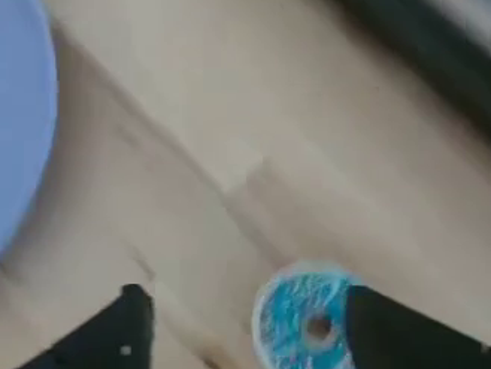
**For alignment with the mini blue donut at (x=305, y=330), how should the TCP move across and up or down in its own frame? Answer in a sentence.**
The in-plane displacement from the gripper axis to the mini blue donut at (x=305, y=330) amounts to 0.03 m to the right and 0.04 m down.

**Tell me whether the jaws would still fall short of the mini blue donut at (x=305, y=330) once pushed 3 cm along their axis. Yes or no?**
yes

